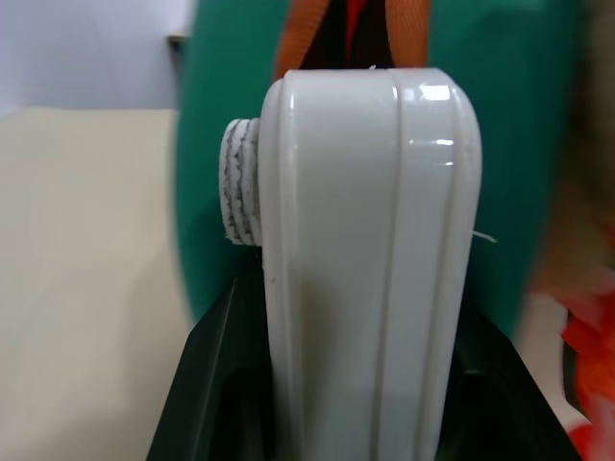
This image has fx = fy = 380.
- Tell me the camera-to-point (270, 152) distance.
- 6.0 cm
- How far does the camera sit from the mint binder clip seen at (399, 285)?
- I don't see a mint binder clip.
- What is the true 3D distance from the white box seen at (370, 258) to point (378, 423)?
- 2.7 cm
